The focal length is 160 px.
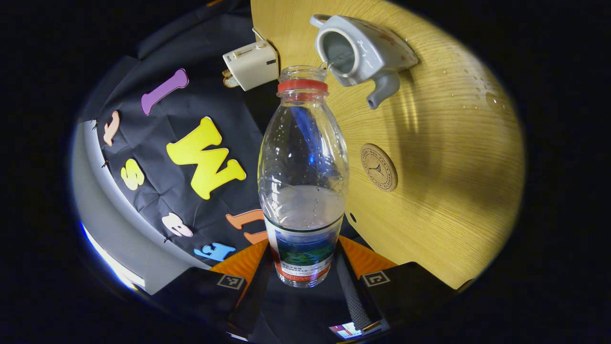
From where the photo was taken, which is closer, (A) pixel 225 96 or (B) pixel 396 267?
(B) pixel 396 267

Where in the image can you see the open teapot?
(357, 52)

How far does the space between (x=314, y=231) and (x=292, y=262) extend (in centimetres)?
3.9

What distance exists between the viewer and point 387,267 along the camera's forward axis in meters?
0.071

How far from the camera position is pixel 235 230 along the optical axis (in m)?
0.683

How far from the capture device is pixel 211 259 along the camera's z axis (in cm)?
75.0

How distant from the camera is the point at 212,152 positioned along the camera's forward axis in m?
0.487

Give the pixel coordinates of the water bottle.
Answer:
(303, 182)

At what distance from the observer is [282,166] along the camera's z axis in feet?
0.251

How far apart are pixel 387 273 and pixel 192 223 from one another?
88.8 cm

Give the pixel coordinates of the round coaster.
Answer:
(378, 166)

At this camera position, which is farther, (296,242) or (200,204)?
(200,204)

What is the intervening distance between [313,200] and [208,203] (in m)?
0.692

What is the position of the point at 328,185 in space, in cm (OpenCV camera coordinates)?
(1.3, 0.7, 8.1)

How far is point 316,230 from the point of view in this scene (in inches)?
3.24

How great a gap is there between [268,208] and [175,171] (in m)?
0.658

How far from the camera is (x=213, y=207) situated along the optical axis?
60.0 cm

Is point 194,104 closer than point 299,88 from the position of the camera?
No

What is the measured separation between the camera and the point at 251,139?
50.2 cm

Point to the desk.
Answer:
(444, 190)

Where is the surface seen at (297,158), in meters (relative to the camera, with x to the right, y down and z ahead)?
(-0.004, -0.008, 0.075)
